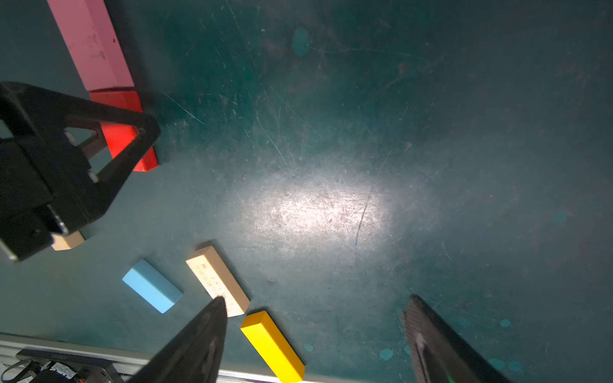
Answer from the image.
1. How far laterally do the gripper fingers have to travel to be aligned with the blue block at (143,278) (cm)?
My estimate is 18.4 cm to the left.
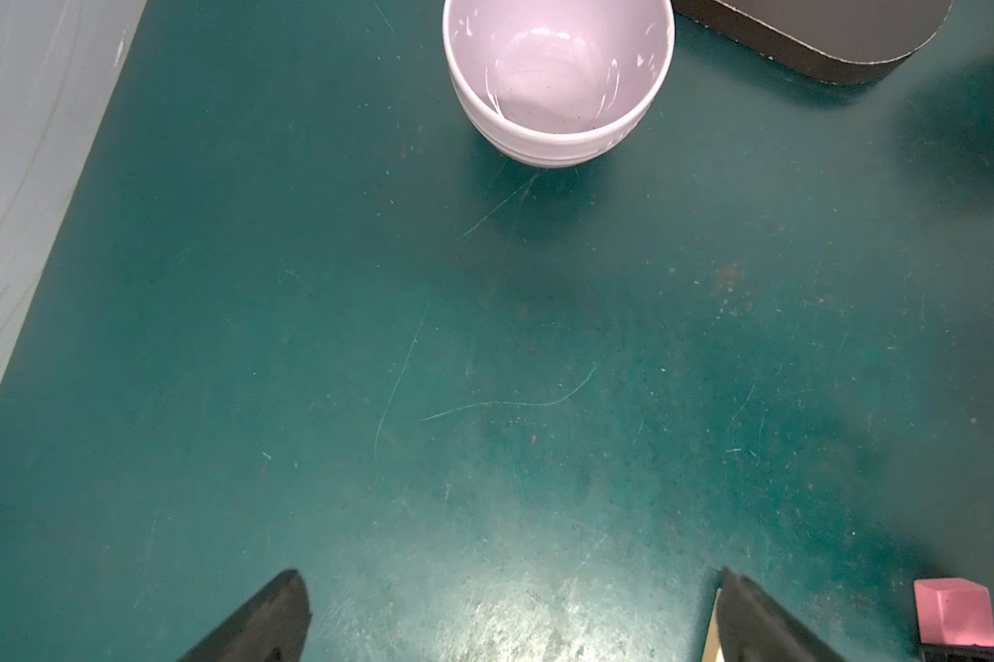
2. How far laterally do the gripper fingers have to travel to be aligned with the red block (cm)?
My estimate is 23.8 cm to the right.
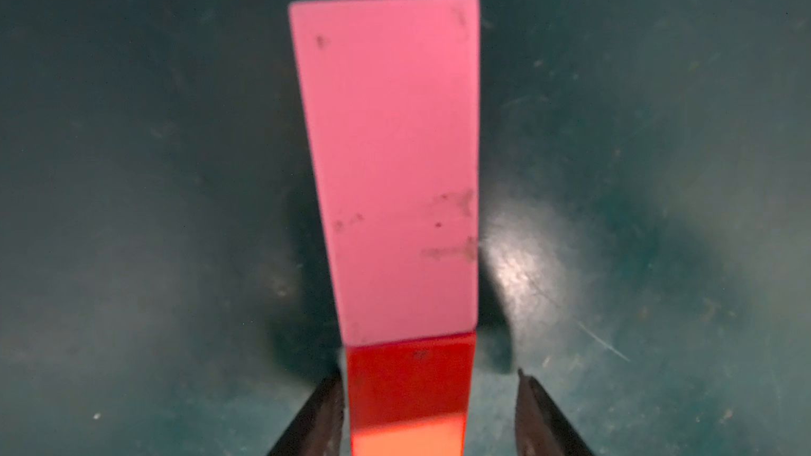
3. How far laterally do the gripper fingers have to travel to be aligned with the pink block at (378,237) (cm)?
My estimate is 0.9 cm to the left.
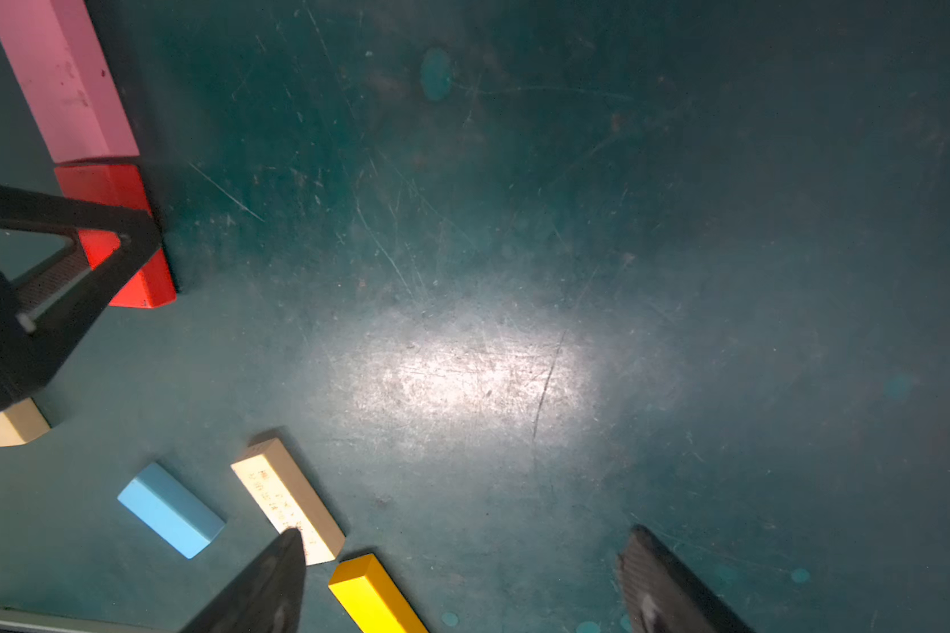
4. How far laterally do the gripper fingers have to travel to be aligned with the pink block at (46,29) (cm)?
My estimate is 15.3 cm to the left.
